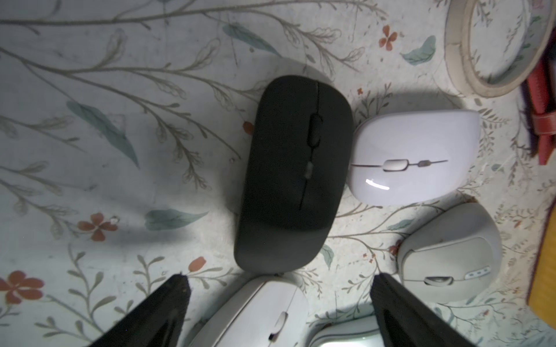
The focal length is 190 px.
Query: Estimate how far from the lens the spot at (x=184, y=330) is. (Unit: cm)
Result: Approximately 13.2 cm.
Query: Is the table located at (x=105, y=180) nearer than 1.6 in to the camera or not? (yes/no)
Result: No.
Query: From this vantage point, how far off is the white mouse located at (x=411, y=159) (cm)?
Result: Approximately 11.8 cm.
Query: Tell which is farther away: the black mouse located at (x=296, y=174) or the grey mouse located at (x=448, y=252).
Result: The grey mouse.
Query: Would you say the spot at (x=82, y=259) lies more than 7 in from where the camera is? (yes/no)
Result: No.
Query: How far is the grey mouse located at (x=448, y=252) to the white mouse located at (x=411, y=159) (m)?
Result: Approximately 0.088 m.
